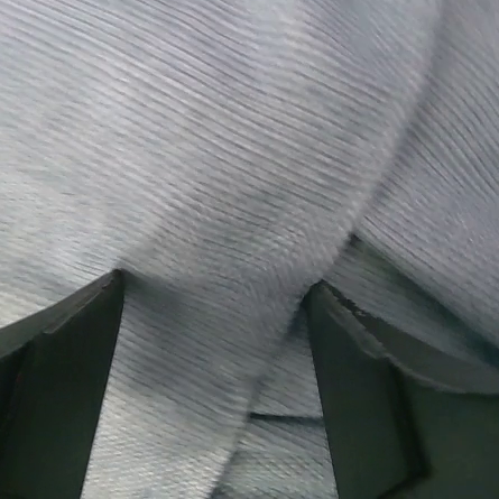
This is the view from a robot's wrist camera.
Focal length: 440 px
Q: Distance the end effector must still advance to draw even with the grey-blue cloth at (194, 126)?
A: 2.9 centimeters
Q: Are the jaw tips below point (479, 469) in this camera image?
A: no
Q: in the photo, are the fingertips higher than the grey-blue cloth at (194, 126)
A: no
